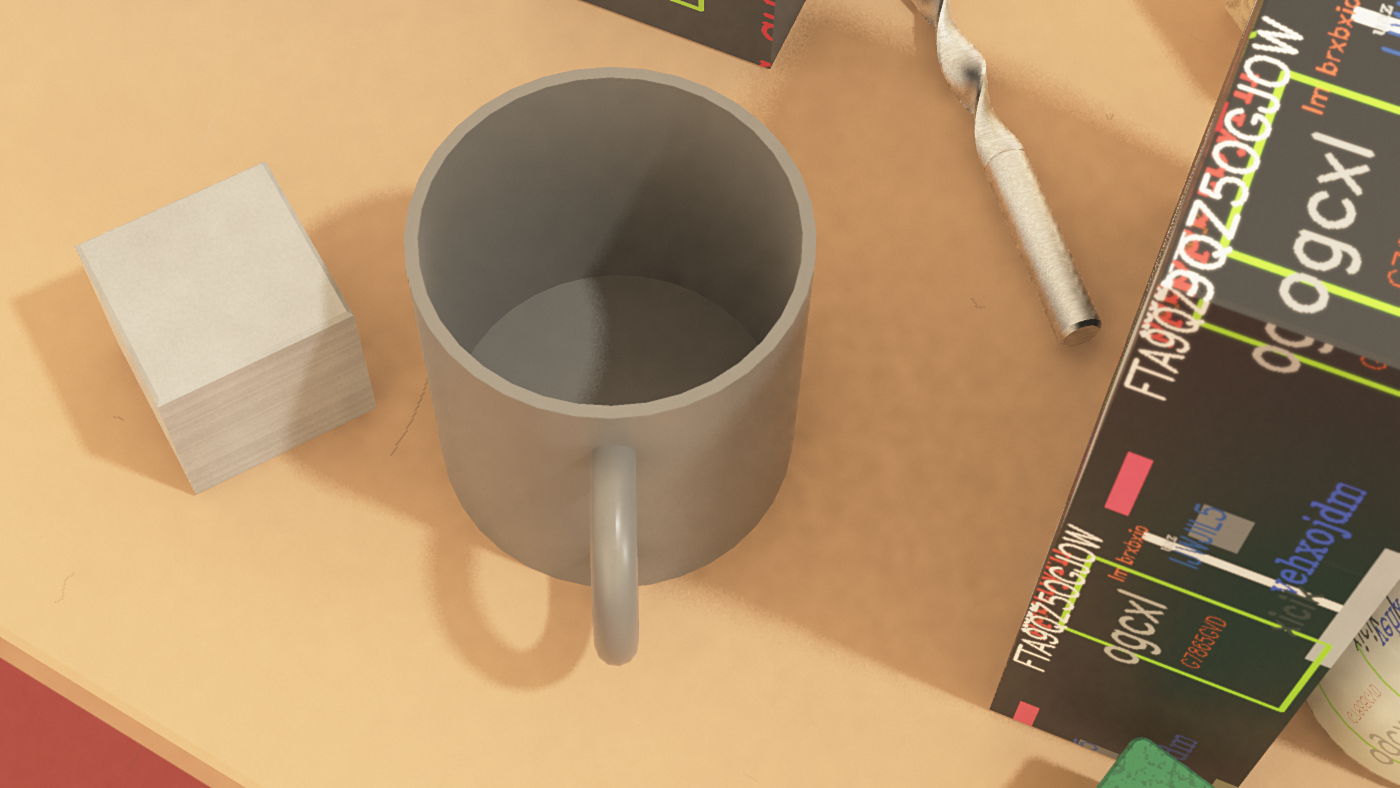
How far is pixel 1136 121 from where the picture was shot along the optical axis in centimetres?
60.8

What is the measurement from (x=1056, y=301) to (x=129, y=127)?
25.6 centimetres

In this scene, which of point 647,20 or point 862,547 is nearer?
point 862,547

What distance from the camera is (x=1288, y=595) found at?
1.372ft

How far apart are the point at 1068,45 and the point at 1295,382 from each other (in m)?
0.281

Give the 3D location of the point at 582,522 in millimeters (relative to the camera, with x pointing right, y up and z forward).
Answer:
(-27, -30, 507)

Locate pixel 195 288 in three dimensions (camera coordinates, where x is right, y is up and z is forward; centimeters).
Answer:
(-12.0, 2.5, 52.0)

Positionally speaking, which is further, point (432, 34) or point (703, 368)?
point (432, 34)

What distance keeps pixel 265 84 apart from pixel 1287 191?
0.337 metres

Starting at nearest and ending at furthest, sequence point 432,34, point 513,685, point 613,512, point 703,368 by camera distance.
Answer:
point 613,512 → point 513,685 → point 703,368 → point 432,34

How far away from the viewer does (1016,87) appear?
0.613m

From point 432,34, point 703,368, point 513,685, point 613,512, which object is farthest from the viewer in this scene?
point 432,34

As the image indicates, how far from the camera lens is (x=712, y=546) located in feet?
1.756

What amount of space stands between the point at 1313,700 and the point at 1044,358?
112 mm

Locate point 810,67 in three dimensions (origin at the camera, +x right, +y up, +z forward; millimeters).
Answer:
(31, 92, 615)

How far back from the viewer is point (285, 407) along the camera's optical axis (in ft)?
1.761

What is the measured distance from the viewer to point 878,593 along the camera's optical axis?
0.541m

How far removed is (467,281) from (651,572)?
0.085 meters

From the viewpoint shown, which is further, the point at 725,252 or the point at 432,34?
the point at 432,34

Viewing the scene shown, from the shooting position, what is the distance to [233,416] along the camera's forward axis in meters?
0.527

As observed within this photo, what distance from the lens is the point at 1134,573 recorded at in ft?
1.430

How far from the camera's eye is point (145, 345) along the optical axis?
0.512 meters

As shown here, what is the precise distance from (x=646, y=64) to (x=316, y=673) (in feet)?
0.648
